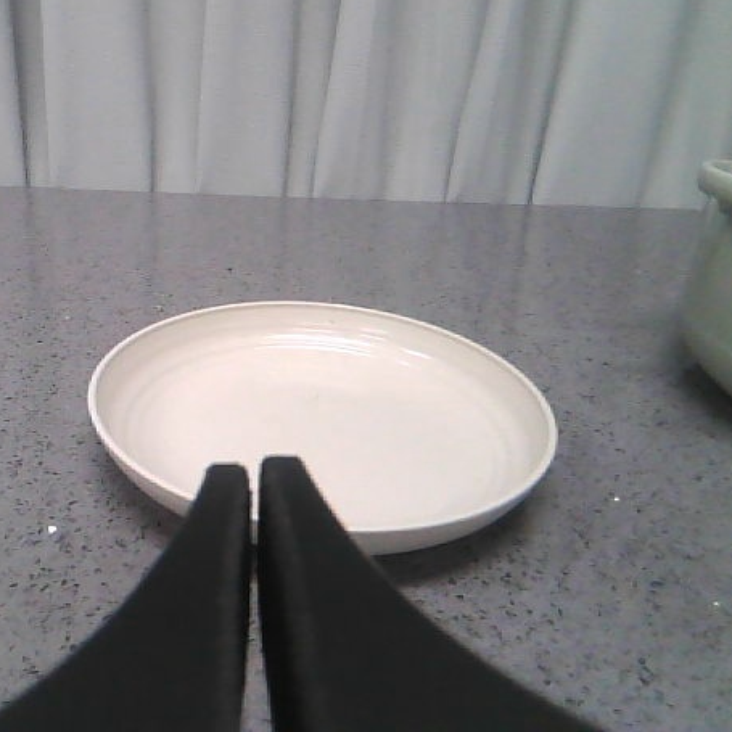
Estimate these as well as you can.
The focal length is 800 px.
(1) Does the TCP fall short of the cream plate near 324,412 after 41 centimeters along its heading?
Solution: No
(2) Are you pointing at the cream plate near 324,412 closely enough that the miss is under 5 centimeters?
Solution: No
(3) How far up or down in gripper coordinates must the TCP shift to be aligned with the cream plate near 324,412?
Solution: Down by 11.1 centimeters
